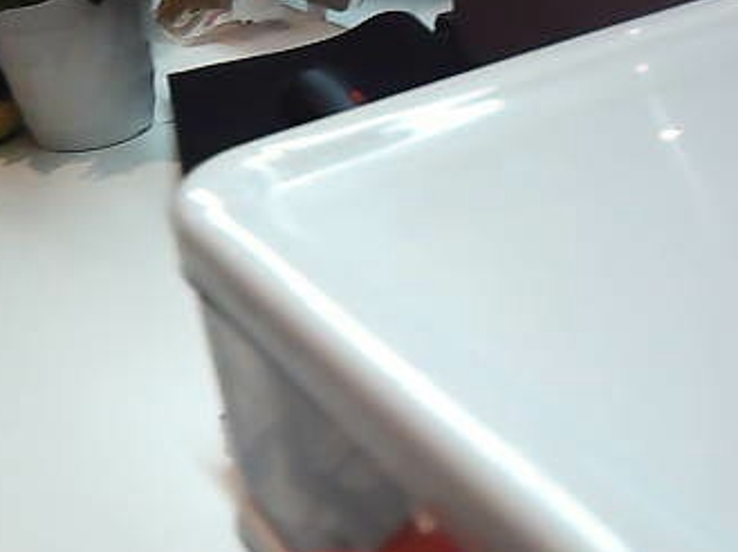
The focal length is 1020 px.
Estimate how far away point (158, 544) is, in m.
0.466
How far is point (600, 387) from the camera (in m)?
0.090
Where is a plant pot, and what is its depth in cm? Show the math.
Location: (75, 57)
Opposite edges: (8, 78), (150, 64)
Size in the image = sqrt((150 - 8)^2 + (78 - 64)^2) = 143 px
Real size ≈ 12.9 cm
Depth = focal length * real size / size in the image = 1020 * 12.9 / 143 = 92.0 cm
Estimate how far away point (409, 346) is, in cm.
9.8
